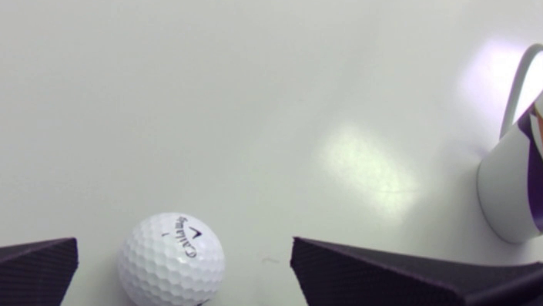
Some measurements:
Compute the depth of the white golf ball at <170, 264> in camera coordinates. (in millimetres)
Depth: 115 millimetres.
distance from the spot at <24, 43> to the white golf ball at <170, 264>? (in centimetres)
Around 20.6 centimetres.
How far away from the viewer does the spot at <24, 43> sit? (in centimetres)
About 20.0 centimetres.
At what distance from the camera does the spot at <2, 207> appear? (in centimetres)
It's about 14.7 centimetres away.
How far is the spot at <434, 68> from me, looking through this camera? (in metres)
About 0.248 metres from the camera.
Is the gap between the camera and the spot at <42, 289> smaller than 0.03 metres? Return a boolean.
False
